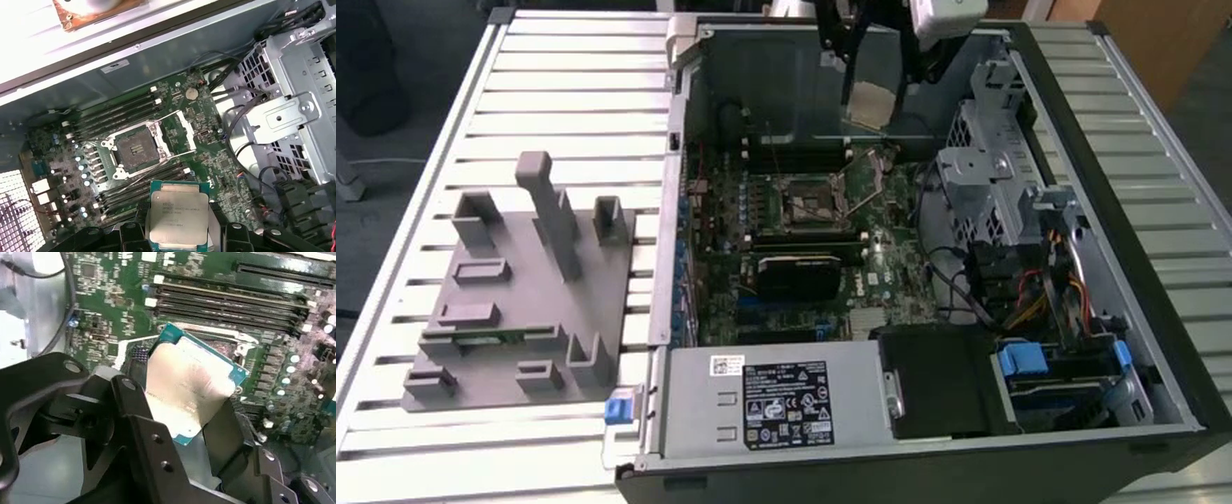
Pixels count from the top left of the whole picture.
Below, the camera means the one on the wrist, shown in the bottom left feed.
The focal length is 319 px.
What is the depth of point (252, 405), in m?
0.363
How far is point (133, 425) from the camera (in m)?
0.088
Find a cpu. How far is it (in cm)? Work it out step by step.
Pixel: (188, 385)
Edge pixels: (147, 363), (217, 409)
Size in the image = sqrt((217 - 147)^2 + (409 - 363)^2) = 84 px
Physical size: about 4.1 cm
Distance from the camera = focal length * physical size / size in the image = 319 * 4.1 / 84 = 15.6 cm
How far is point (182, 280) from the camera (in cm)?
28.9
